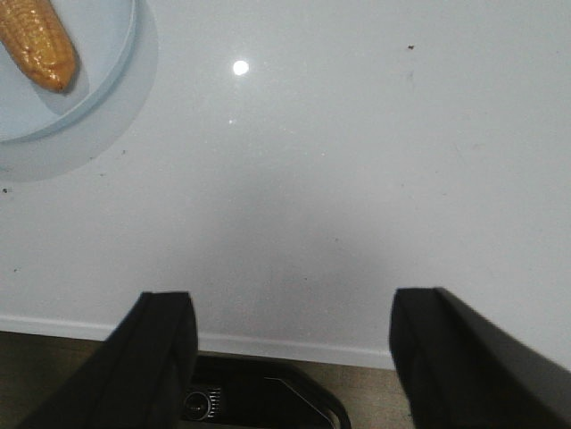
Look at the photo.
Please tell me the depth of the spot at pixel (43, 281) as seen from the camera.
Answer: around 288 mm
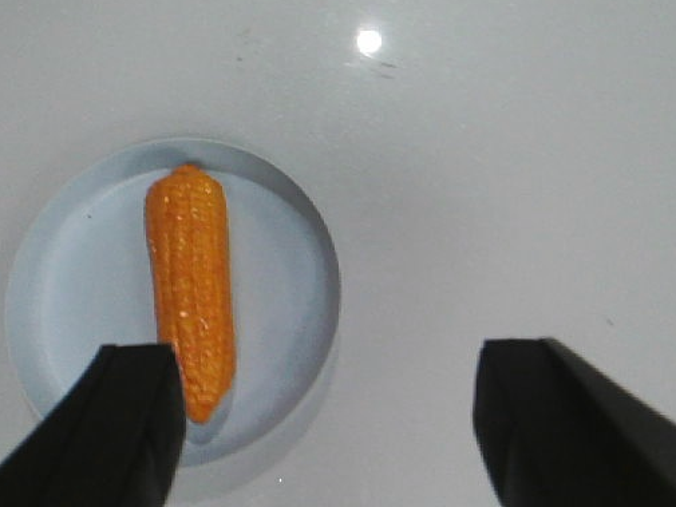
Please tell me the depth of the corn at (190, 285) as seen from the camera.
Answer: around 339 mm
